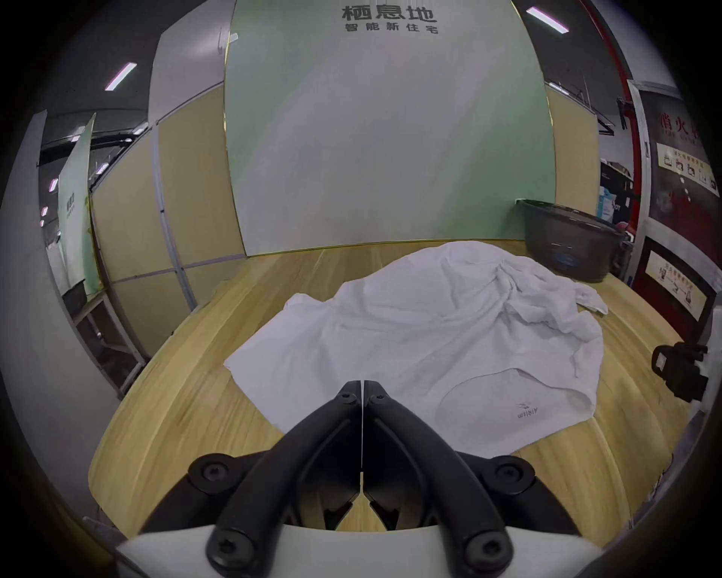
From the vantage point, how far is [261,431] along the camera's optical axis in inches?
6.88

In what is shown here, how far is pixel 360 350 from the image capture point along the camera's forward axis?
26.4 cm

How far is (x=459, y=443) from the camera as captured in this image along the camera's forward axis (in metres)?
0.149

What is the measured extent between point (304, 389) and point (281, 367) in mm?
49

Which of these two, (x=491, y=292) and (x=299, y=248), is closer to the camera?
(x=491, y=292)

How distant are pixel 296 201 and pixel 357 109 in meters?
0.332

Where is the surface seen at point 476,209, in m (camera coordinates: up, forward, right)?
(0.255, 0.584, 0.364)

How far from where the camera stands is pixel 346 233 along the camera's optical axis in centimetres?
63.9

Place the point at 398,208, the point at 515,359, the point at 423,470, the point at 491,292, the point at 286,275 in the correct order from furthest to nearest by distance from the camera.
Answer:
the point at 398,208, the point at 286,275, the point at 491,292, the point at 515,359, the point at 423,470

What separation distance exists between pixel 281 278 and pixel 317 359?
0.977ft

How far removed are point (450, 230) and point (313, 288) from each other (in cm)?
46.1

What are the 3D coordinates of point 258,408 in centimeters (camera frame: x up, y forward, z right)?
(-13.3, 19.8, -11.4)

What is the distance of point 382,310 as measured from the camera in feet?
1.079

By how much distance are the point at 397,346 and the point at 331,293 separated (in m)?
0.194

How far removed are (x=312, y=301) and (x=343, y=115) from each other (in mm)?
530

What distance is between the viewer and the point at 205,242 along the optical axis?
25.75 inches

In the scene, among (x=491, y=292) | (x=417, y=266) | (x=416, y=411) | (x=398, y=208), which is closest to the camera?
(x=416, y=411)

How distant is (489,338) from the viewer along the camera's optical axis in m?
0.254

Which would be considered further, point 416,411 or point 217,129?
point 217,129

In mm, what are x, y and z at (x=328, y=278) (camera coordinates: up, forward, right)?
(25, 474, -74)

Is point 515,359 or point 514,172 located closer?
point 515,359

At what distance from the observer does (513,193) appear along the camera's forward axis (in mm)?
546

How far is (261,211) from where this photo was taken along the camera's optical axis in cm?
60.6
